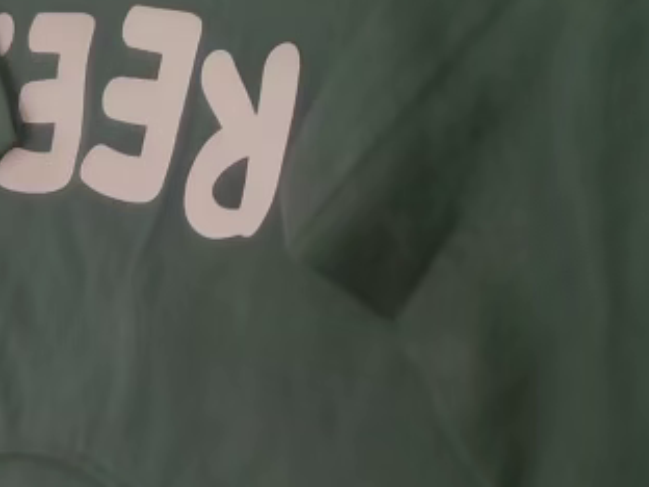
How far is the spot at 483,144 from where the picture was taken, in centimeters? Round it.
27 cm
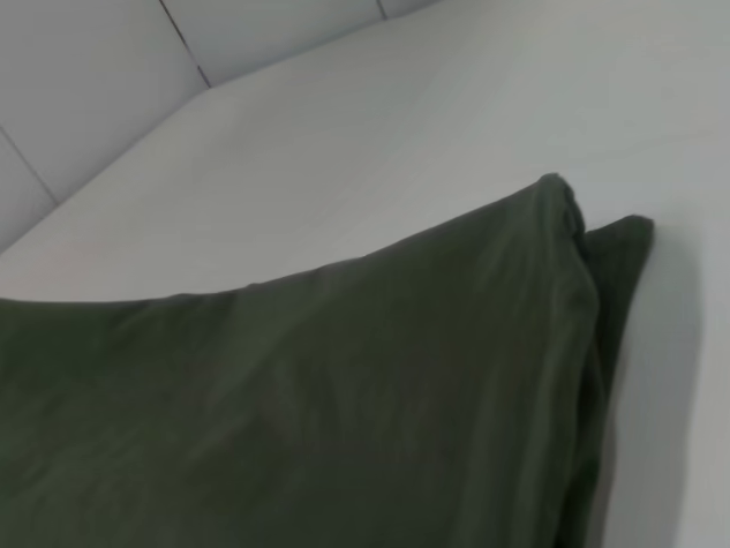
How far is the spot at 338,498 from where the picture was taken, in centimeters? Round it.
27 cm
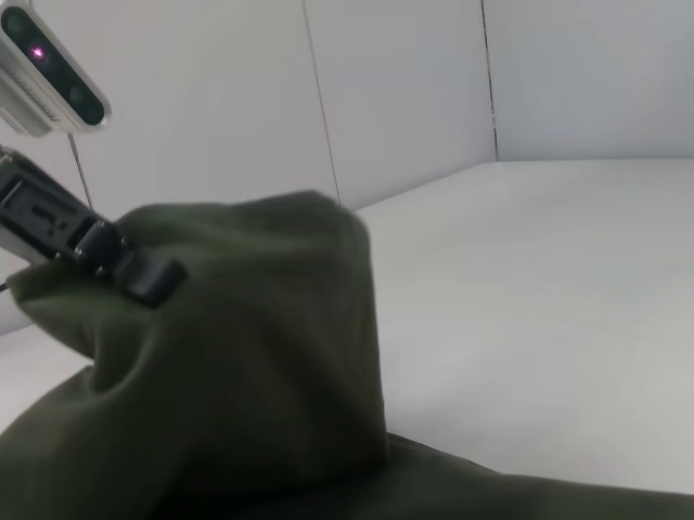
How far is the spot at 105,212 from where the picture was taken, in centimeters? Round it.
84 cm
